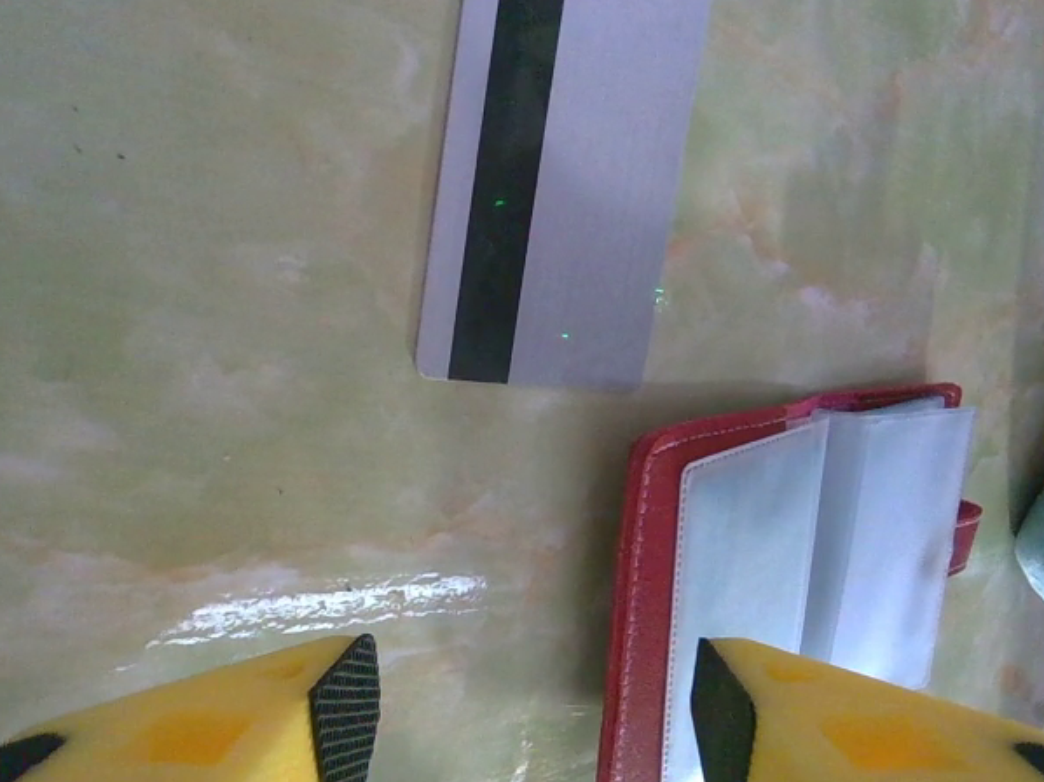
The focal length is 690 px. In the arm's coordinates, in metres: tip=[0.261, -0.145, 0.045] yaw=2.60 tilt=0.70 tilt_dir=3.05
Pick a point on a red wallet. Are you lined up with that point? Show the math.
Red wallet: at (627, 781)
Where the gripper would land if lowered vertically: (415, 542)
Gap right in the picture: about 0.042 m
Gap up in the picture: about -0.062 m
Picture right, in the arm's axes = (cos(yaw), sin(yaw)) = (cos(2.60), sin(2.60)) = (-0.857, 0.516)
Picture up, in the arm's axes = (-sin(yaw), cos(yaw)) = (-0.516, -0.857)
Move = gap right * picture right + gap up * picture up = 0.042 * (-0.857, 0.516) + (-0.062) * (-0.516, -0.857) = (-0.004, 0.075) m
Target = tip + move = (0.261, -0.145) + (-0.004, 0.075) = (0.257, -0.070) m
Distance to move = sqrt((-0.004)^2 + 0.075^2) = 0.075 m
Lined up (within 0.02 m)? 0.075 >= 0.02, so no
